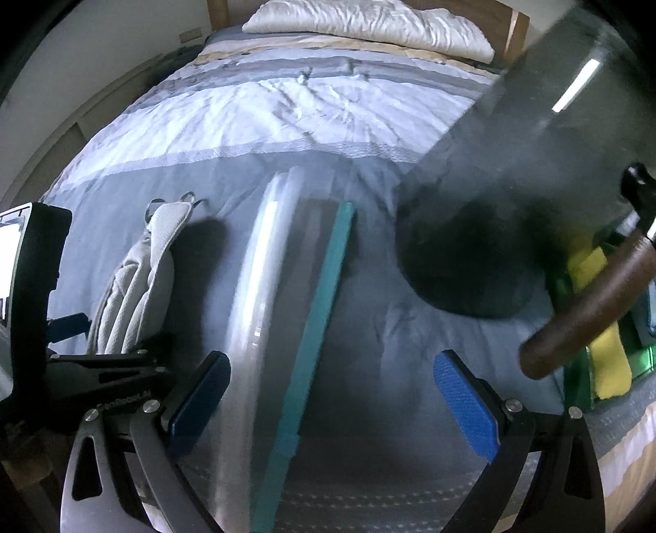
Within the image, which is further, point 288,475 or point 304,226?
point 304,226

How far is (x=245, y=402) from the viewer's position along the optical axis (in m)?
0.132

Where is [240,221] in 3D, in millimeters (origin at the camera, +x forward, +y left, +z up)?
(199, 78, 50)

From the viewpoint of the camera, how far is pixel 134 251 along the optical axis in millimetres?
159

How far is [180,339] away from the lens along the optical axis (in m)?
0.151

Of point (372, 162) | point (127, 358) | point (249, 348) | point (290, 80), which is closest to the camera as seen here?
point (127, 358)

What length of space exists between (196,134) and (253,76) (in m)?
0.309

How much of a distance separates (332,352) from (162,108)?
24.61 inches

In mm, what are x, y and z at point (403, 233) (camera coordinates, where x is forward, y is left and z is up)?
(179, -50, 35)

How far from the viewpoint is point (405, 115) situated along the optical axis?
0.300 metres

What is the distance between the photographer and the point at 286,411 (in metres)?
0.127

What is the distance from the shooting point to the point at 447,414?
0.421 feet

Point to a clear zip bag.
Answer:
(262,295)

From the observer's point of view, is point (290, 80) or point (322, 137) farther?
point (290, 80)

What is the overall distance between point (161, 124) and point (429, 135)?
1.499 ft

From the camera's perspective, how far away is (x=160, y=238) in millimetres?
159

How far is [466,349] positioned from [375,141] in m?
0.236

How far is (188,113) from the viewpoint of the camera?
33.3 centimetres
